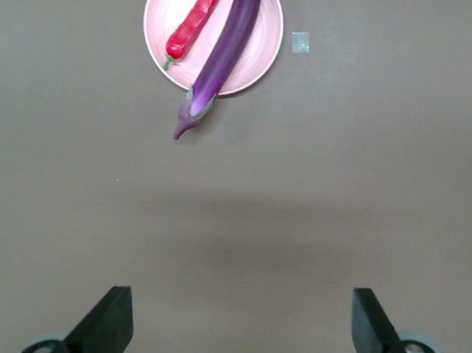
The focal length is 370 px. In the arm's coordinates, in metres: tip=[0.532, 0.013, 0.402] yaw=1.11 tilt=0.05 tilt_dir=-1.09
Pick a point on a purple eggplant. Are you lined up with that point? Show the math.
Purple eggplant: at (226, 46)
Going straight down, the gripper lands at: (268, 161)
Gap right in the picture ~ -0.054 m
Gap up in the picture ~ 0.167 m
Picture right, in the arm's axes = (cos(yaw), sin(yaw)) = (cos(1.11), sin(1.11)) = (0.445, 0.896)
Picture up, in the arm's axes = (-sin(yaw), cos(yaw)) = (-0.896, 0.445)
Move = gap right * picture right + gap up * picture up = -0.054 * (0.445, 0.896) + 0.167 * (-0.896, 0.445) = (-0.174, 0.026) m
Goal = tip + move = (0.532, 0.013) + (-0.174, 0.026) = (0.358, 0.039) m
Distance to move = sqrt((-0.174)**2 + 0.026**2) = 0.176 m
Lined up (within 0.02 m)? 0.176 >= 0.02, so no
